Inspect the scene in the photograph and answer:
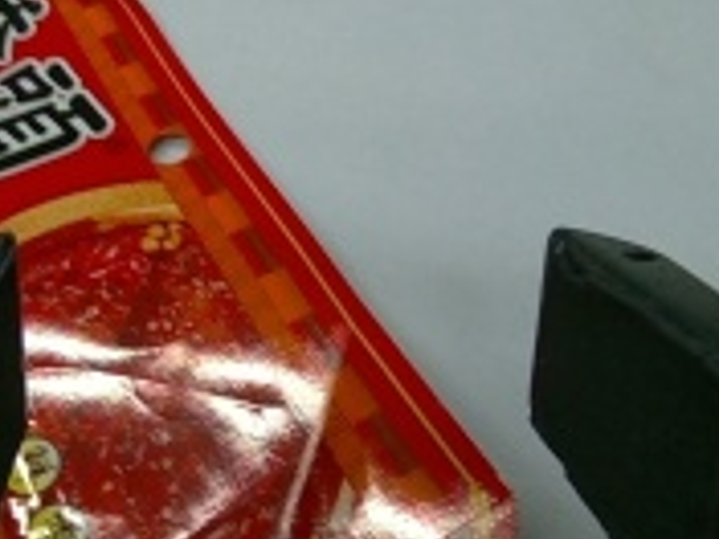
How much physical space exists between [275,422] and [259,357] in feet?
0.036

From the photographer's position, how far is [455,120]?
6.55 inches

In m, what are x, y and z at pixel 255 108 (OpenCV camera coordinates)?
(-0.020, -0.031, 0.171)

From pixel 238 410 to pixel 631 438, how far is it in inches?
2.41

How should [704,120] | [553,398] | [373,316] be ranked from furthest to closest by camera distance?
[704,120], [373,316], [553,398]

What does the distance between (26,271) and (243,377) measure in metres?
0.042

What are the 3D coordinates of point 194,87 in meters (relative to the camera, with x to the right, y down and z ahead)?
(-0.033, -0.036, 0.171)

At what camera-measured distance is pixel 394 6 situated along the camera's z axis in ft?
0.599

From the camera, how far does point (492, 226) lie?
0.506 ft

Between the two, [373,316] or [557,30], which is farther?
[557,30]

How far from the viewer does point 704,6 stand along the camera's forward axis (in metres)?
0.177

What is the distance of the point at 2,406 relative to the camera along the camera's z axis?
0.085 m

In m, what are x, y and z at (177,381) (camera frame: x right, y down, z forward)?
(-0.028, 0.017, 0.133)

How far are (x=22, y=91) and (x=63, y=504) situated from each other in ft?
0.281

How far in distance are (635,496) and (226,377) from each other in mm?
65

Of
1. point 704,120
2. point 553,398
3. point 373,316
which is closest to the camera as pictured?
point 553,398

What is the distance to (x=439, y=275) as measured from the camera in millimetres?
150

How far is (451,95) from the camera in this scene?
0.556ft

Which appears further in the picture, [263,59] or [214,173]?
[263,59]

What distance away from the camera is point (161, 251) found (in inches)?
5.78

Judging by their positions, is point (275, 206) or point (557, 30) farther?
point (557, 30)

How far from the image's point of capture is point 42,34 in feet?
0.579

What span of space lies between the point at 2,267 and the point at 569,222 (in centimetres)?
9.7
